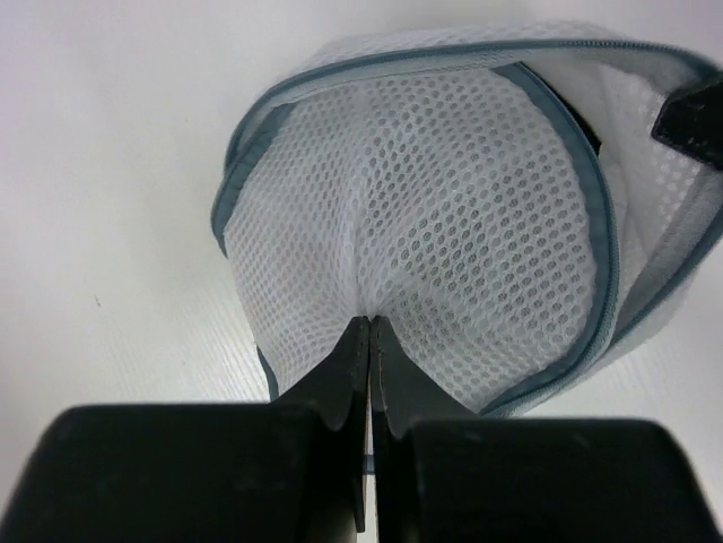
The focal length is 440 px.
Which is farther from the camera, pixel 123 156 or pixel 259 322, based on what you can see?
pixel 123 156

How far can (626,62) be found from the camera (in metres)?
0.132

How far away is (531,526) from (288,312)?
158mm

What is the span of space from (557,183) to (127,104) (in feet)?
0.838

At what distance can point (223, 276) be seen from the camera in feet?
0.899

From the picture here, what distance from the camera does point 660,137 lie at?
129mm

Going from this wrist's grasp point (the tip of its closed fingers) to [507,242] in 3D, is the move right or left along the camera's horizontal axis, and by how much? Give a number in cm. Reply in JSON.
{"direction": "right", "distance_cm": 4.6}

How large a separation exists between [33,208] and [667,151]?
0.339 m

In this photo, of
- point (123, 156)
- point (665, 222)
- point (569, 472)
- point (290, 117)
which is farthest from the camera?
point (123, 156)

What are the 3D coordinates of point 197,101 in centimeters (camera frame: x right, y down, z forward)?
(-10.3, -10.4, 26.6)

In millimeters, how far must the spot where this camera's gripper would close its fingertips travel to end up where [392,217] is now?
40

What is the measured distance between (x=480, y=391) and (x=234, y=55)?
0.235 m

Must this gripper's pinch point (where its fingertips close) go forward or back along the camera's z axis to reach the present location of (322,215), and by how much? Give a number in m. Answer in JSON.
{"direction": "forward", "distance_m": 0.021}

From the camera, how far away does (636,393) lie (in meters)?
0.261

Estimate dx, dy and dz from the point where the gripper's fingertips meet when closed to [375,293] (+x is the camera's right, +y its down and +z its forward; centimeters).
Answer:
(0.2, -1.2, 0.4)

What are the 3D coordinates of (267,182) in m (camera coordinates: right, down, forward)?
(-0.042, -0.038, 0.186)

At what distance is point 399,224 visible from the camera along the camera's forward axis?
155mm

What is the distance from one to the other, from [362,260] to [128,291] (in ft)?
0.635

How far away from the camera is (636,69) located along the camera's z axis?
0.131 meters

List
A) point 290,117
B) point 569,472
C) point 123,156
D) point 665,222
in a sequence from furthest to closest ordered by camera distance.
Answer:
point 123,156
point 290,117
point 665,222
point 569,472

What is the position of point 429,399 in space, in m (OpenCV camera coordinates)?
(0.012, 0.023, 0.081)

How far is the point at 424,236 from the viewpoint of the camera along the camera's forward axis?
0.152m

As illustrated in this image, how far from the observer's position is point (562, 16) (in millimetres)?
246

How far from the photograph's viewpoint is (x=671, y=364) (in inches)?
10.17

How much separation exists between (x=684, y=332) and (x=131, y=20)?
14.91 inches

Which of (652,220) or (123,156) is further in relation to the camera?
(123,156)

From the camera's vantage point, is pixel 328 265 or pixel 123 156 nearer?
pixel 328 265
